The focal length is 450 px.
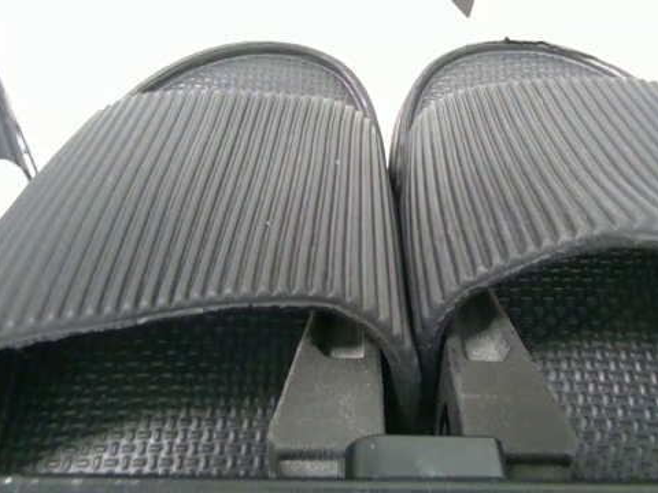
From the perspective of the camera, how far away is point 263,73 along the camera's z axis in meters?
0.124

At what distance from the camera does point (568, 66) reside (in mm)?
119

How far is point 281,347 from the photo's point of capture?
99 mm

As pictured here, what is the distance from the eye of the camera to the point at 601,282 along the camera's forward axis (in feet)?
0.317

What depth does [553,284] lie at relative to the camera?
0.098 m

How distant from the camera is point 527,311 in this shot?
0.315 feet

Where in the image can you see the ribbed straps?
(176, 206)
